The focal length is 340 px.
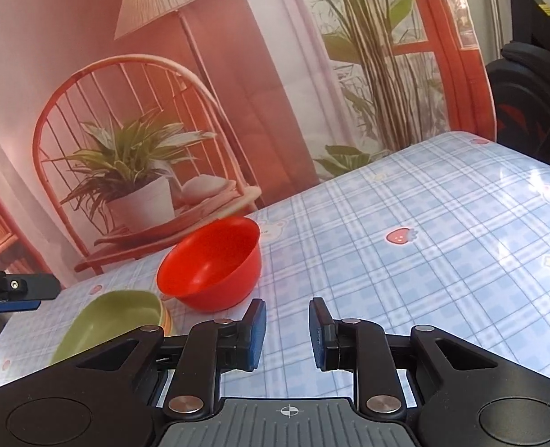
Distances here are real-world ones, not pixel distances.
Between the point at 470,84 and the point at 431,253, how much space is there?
443mm

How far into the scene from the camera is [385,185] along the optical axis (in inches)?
15.29

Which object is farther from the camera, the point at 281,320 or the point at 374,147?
the point at 374,147

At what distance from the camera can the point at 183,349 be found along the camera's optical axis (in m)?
0.08

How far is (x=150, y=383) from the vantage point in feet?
0.23

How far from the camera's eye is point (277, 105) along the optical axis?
555 mm

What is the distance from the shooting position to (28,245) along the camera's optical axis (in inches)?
24.83

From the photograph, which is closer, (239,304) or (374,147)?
(239,304)

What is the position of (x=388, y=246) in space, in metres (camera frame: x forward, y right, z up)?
(0.301, 0.105, -0.021)

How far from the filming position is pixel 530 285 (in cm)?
19.4

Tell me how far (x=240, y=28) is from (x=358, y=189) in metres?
0.32

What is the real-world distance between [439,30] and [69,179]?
754 millimetres

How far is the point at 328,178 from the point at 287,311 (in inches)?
15.35

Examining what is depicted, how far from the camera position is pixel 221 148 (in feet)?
1.93

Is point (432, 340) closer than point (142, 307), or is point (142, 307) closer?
point (432, 340)

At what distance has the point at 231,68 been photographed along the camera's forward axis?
511 millimetres

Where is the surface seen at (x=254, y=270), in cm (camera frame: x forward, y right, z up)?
(30.7, -1.9, -4.3)

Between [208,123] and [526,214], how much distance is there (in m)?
0.49

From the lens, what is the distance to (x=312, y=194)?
0.45 m

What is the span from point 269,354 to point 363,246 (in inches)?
5.38

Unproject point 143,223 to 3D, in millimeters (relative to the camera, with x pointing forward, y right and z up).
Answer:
(635, -261, -1)

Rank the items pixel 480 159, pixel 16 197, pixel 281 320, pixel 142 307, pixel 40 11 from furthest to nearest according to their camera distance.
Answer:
pixel 16 197
pixel 40 11
pixel 480 159
pixel 142 307
pixel 281 320

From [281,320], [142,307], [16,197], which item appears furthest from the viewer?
[16,197]
